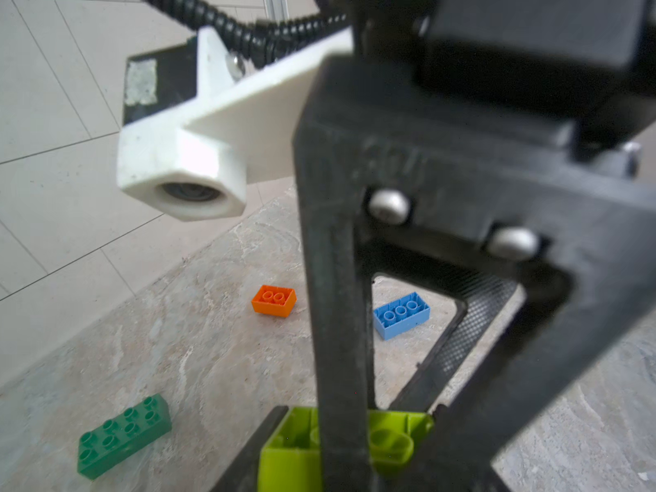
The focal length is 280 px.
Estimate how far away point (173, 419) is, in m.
0.265
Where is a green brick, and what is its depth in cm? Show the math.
Position in the image: (126, 433)
Opposite edges: (110, 419), (132, 453)
Apparent size = √((132 − 110)² + (453 − 419)²) = 40 px
True size ≈ 3.5 cm
Distance = focal length × true size ÷ apparent size = 280 × 3.5 ÷ 40 = 24.5 cm
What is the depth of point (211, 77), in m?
0.087
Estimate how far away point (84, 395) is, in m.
0.291
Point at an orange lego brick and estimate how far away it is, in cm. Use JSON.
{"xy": [274, 299], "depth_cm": 35.0}
